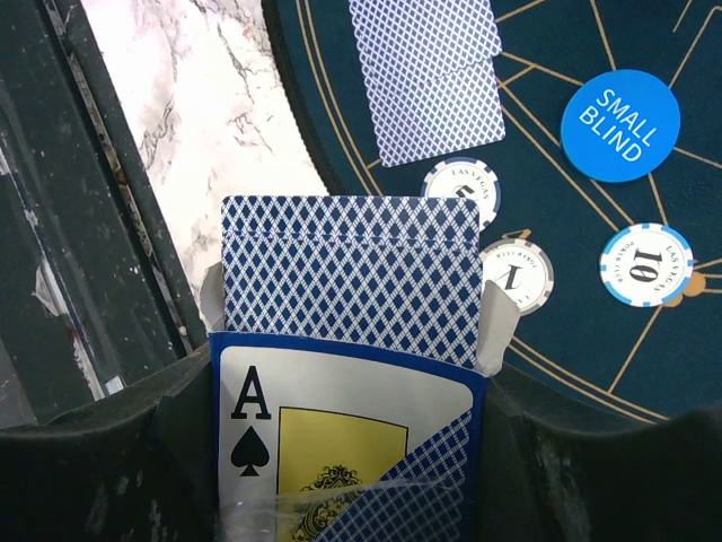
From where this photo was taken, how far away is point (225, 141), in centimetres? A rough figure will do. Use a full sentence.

The range from the camera to point (225, 141) is 25 centimetres.

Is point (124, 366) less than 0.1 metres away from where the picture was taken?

no

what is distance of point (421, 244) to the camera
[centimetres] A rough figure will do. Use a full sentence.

From the viewpoint of this photo, point (421, 244) is 10 centimetres away.

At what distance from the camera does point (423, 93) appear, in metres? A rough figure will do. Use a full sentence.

The range from the camera to point (423, 93) is 0.22 metres.

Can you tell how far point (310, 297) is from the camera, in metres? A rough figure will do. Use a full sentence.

The estimated depth of point (310, 297) from the camera is 0.10 metres.

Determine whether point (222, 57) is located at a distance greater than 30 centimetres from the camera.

no

